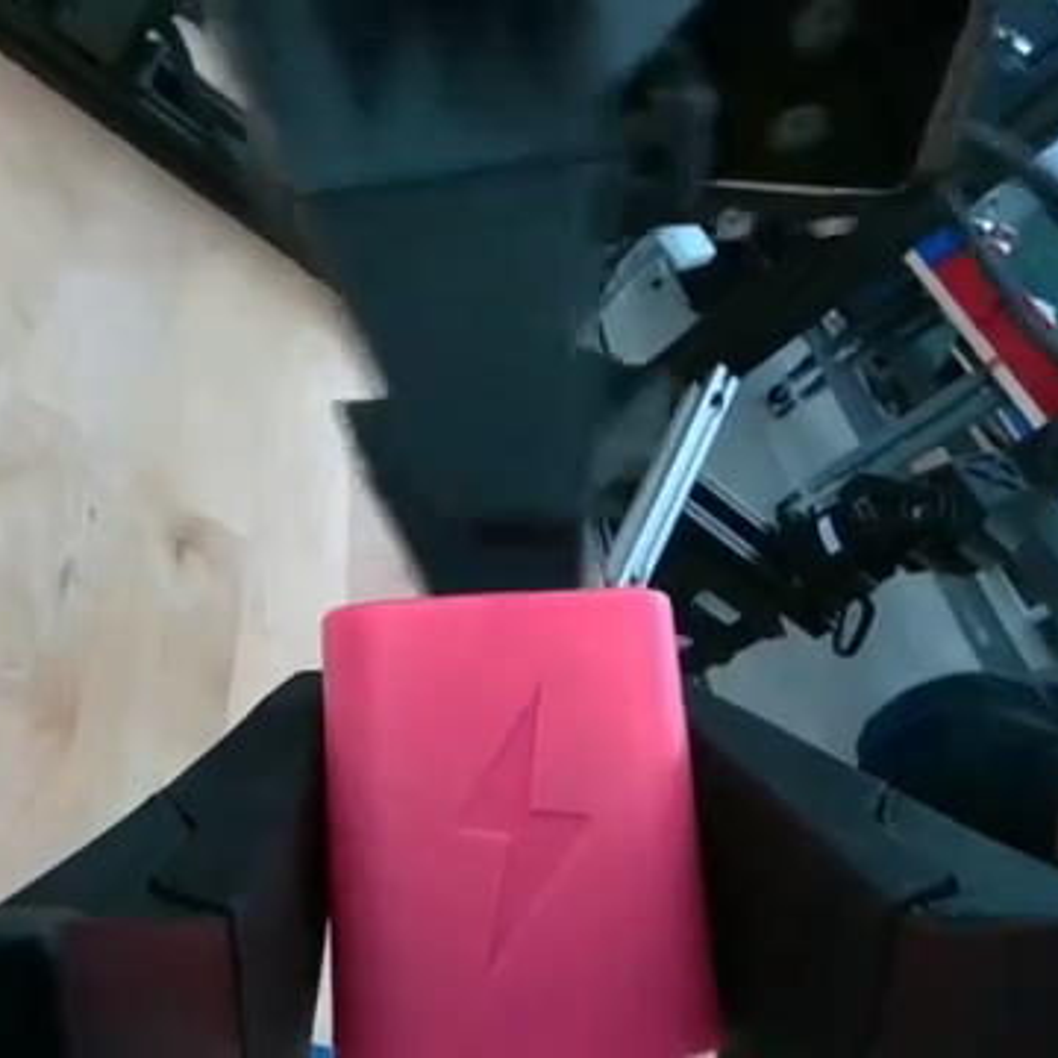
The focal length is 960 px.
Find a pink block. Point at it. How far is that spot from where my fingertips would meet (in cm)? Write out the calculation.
Where the fingertips would meet: at (484, 706), depth ≈ 11.0 cm
Pink block: at (515, 856), depth ≈ 7.8 cm
Forward = object depth − fingertip depth = 7.8 − 11.0 = -3.2 cm
Right of the fingertips ≈ 0.0 cm
Down from the fingertips ≈ 0.7 cm
Distance = √(forward² + right² + down²) = √((-3.2)² + 0.0² + 0.7²) = 3.3 cm
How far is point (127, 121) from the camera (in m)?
0.432
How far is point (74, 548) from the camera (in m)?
0.288
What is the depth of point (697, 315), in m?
0.544
